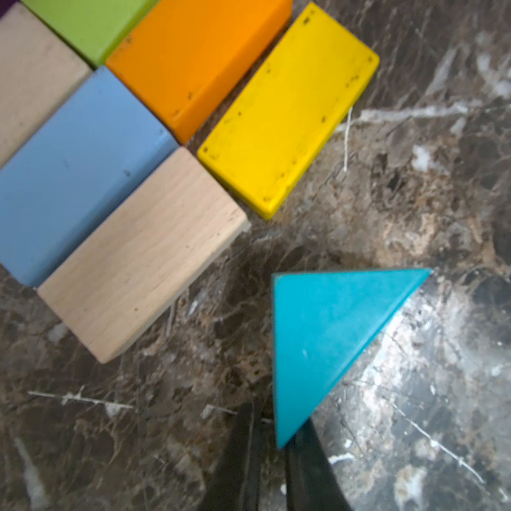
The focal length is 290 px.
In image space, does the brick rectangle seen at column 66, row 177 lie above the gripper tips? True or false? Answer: true
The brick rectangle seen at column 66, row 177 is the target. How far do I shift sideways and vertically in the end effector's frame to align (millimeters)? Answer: left 61 millimeters, then up 69 millimeters
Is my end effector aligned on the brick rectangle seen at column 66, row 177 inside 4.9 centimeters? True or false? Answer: false
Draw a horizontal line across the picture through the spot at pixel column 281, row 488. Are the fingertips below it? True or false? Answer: false
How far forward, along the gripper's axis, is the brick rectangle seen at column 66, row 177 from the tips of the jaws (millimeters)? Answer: approximately 23 millimeters
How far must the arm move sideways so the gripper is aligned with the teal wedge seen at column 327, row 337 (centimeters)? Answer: right 1.4 centimeters
